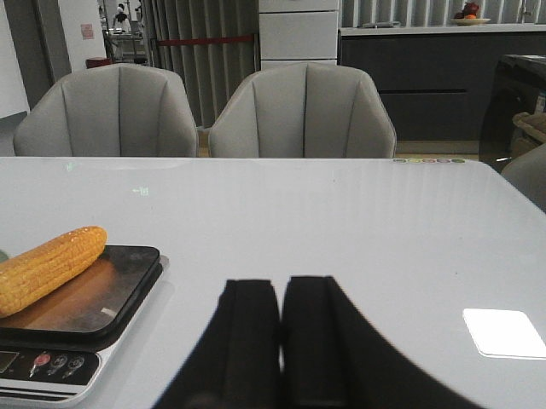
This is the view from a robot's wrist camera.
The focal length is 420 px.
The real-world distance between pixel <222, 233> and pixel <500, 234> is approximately 36.5 cm.
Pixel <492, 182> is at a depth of 71.8 cm.
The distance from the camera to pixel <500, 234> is 55.0 cm.
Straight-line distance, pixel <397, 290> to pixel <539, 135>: 122.7 cm.
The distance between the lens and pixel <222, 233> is 57.4 cm.
